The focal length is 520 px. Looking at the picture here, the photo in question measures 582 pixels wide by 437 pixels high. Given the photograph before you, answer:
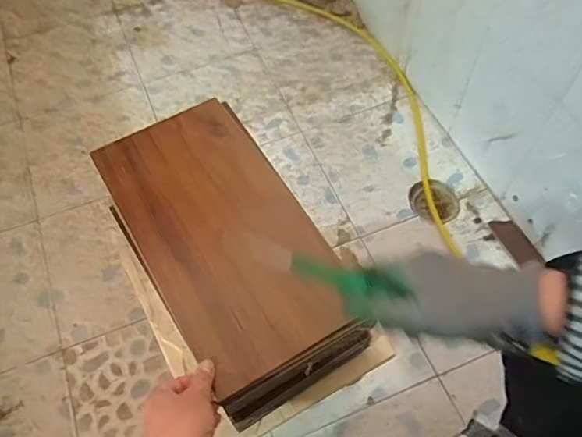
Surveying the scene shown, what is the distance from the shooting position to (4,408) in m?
0.915

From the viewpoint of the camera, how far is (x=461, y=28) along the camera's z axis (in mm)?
1062

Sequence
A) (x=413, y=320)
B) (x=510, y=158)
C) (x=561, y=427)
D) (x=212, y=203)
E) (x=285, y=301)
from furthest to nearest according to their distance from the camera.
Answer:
(x=510, y=158)
(x=561, y=427)
(x=212, y=203)
(x=285, y=301)
(x=413, y=320)

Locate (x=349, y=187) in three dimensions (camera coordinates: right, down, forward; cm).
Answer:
(13.1, -6.9, 116.0)

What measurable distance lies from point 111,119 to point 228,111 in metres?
0.658

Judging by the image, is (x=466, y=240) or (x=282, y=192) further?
(x=466, y=240)

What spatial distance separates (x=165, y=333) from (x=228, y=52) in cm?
93.0

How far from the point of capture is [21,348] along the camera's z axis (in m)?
0.983

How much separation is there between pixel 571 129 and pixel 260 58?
815 millimetres

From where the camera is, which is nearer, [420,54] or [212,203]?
[212,203]

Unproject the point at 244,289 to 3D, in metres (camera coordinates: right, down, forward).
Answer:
(-0.052, 0.081, 0.583)

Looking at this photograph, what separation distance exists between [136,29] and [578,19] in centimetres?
115.1

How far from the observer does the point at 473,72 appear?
107.4cm

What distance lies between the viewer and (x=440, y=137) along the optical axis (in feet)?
4.075

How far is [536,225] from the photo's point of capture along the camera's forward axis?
1053mm

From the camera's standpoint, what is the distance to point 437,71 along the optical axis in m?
1.199

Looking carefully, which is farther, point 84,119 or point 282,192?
point 84,119

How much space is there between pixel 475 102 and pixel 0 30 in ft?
4.373

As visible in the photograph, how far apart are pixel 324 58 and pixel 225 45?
0.283 m

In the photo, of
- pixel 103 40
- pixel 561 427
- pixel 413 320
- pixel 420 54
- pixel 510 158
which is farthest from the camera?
pixel 103 40

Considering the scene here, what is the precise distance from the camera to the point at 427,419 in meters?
0.887

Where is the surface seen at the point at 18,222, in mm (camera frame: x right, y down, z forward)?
(-604, 10, 1143)

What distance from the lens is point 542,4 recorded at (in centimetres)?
84.5
